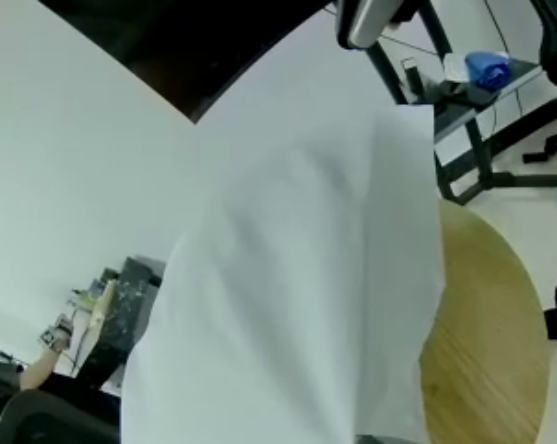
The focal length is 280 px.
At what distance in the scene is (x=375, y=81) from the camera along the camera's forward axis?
41.69 inches

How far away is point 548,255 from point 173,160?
1.509 metres

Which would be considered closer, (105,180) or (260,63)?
(260,63)

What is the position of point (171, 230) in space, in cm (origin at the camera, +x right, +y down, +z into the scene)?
(-51.1, 2.5, 137.3)

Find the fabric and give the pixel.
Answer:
(295, 287)

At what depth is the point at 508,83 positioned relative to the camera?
1.926ft

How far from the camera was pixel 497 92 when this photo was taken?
0.595m

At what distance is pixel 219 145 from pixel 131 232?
598mm

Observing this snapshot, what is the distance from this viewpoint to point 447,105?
69.1cm

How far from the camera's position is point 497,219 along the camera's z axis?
37.31 inches

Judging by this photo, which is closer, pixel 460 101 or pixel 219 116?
pixel 460 101

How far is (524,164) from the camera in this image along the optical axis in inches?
40.83

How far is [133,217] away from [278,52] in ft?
3.010

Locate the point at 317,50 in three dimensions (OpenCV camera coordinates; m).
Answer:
(0.111, -0.636, 1.004)

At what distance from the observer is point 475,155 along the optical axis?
0.980 meters

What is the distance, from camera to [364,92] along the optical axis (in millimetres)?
1083

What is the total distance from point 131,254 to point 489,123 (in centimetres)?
189.4

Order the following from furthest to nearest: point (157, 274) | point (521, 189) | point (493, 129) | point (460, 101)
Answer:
point (157, 274) → point (493, 129) → point (521, 189) → point (460, 101)
